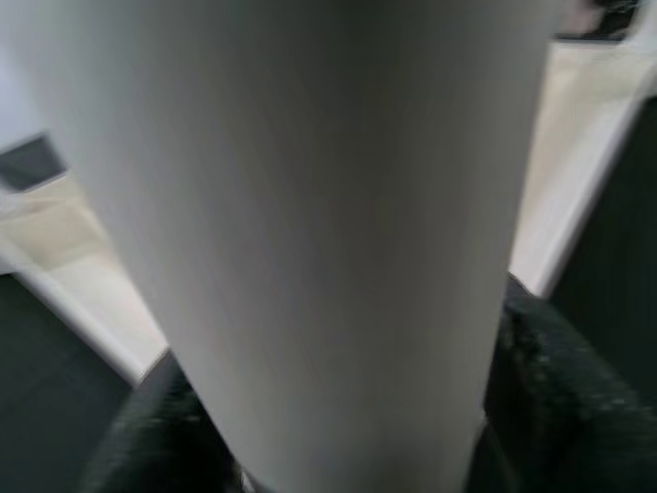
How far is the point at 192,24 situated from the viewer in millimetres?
38

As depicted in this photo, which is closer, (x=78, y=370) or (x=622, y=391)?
(x=622, y=391)

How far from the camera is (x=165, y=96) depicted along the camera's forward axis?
4.1cm

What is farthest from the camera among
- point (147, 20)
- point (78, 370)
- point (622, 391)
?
point (78, 370)

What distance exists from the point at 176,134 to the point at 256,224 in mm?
13

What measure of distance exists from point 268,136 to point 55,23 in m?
0.023

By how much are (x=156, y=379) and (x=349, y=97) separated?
0.052 metres

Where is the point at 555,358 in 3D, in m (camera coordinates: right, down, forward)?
(0.034, 0.017, 0.062)

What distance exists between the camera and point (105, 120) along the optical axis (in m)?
0.045

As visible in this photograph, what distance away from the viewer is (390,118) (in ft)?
0.140

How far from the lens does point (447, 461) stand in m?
0.064

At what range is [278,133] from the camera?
43 millimetres

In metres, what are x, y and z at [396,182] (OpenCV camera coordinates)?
(0.008, -0.007, 0.046)

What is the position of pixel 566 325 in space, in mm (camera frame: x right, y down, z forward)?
(38, 13, 66)

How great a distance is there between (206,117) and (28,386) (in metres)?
0.290

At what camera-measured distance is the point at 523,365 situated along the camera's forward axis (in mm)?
63

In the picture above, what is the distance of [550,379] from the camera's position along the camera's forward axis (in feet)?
0.199

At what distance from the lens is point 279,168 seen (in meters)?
0.044

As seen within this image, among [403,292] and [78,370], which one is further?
[78,370]

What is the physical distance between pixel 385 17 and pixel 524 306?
52 millimetres

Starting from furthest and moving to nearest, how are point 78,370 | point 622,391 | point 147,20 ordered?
point 78,370
point 622,391
point 147,20

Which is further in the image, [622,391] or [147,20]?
[622,391]
